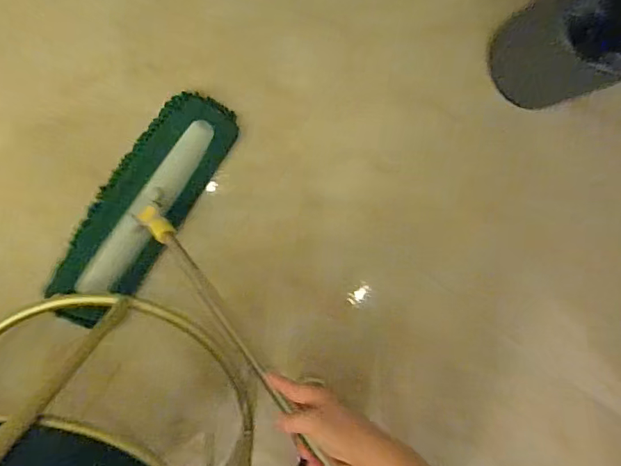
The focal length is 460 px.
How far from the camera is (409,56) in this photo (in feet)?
3.48

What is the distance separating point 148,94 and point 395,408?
2.870ft

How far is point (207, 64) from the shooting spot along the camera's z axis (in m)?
1.02

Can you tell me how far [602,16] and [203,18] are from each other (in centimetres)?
80.0

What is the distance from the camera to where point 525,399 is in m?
1.04

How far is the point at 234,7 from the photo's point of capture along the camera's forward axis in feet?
3.25

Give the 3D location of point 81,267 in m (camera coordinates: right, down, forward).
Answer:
(-0.423, 0.062, 0.887)

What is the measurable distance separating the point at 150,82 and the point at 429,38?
62.4 cm

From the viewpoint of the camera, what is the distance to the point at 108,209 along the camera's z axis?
2.955 ft

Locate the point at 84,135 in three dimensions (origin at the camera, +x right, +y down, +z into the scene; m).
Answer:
(-0.467, -0.206, 0.980)

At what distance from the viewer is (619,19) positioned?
82.5 cm

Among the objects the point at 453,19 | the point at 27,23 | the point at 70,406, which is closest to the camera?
the point at 70,406

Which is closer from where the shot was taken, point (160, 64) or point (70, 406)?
point (70, 406)

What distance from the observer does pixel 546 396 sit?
1.03 meters

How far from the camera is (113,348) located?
2.905 ft

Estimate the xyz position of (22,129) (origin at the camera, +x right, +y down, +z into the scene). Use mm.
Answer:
(-589, -215, 975)

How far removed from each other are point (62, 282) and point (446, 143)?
0.86 metres

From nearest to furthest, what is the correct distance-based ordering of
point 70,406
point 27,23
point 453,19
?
1. point 70,406
2. point 27,23
3. point 453,19

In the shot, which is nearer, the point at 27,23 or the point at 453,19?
the point at 27,23

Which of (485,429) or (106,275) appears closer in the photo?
(106,275)

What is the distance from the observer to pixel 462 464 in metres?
1.04

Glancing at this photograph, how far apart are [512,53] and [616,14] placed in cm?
20.2

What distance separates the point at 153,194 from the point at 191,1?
1.369ft
